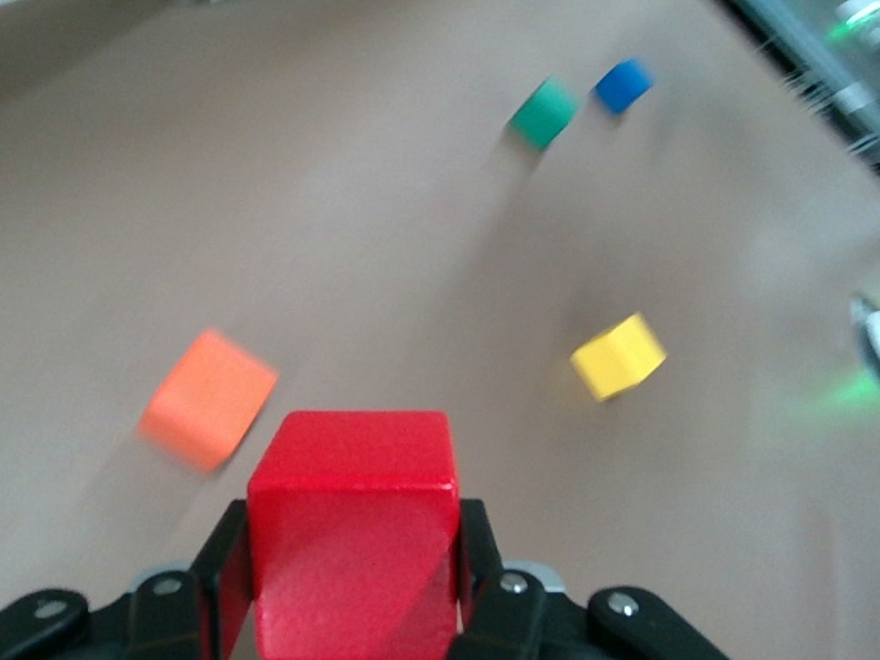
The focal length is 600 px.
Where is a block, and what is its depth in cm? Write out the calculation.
Location: (351, 554)
Edges: (250, 537), (457, 537)
Apparent size = 457 - 250 = 207 px
True size: about 4.9 cm
Depth = focal length * true size / apparent size = 600 * 4.9 / 207 = 14.2 cm
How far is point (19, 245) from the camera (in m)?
0.35
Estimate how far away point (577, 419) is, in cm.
51.5
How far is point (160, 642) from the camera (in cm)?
9.2
